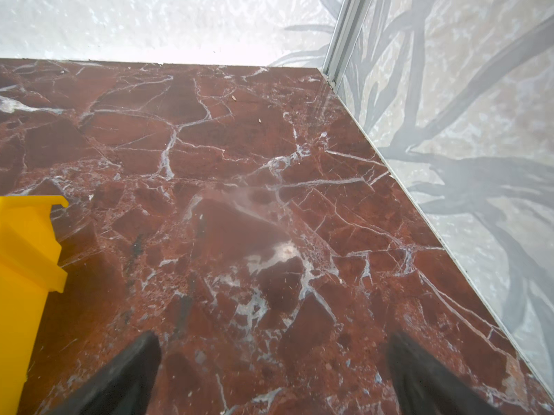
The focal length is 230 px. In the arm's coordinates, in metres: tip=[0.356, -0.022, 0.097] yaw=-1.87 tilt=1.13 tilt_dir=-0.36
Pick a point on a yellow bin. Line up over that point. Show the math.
Yellow bin: pixel (3, 247)
Going straight down, the gripper lands at: (252, 367)
Offset right in the image ≈ -0.139 m
Offset up in the image ≈ 0.043 m
Image right, in the arm's axes = (cos(yaw), sin(yaw)) = (cos(-1.87), sin(-1.87)) = (-0.295, -0.956)
Image up, in the arm's axes = (-sin(yaw), cos(yaw)) = (0.956, -0.295)
Move = offset right × image right + offset up × image up = -0.139 × (-0.295, -0.956) + 0.043 × (0.956, -0.295) = (0.082, 0.120) m
New position = tip + move = (0.356, -0.022) + (0.082, 0.120) = (0.438, 0.098) m
Distance to move = √(0.082² + 0.120²) = 0.145 m
Lined up already (within 0.02 m)? 0.145 ≥ 0.02, so no
